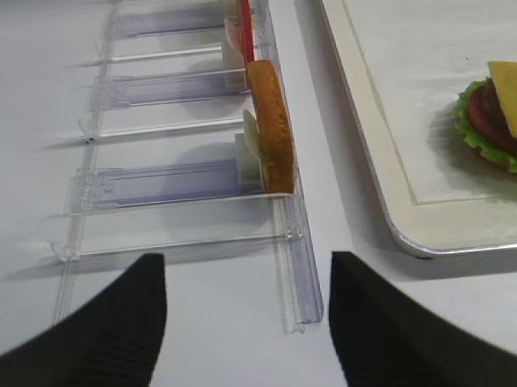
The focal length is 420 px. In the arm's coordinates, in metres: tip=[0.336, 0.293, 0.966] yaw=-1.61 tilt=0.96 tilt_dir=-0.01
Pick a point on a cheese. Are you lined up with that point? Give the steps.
Cheese: at (502, 72)
Going straight down, the gripper lands at: (258, 379)
Gap right in the image ≈ 0.196 m
Gap up in the image ≈ 0.207 m
Image right, in the arm's axes = (cos(yaw), sin(yaw)) = (cos(-1.61), sin(-1.61)) = (-0.039, -0.999)
Image up, in the arm's axes = (-sin(yaw), cos(yaw)) = (0.999, -0.039)
Move = gap right × image right + gap up × image up = 0.196 × (-0.039, -0.999) + 0.207 × (0.999, -0.039) = (0.199, -0.204) m
New position = tip + move = (0.336, 0.293) + (0.199, -0.204) = (0.535, 0.089) m
Length of the move = √(0.199² + (-0.204)²) = 0.285 m
Lined up (within 0.02 m)? 0.285 ≥ 0.02, so no
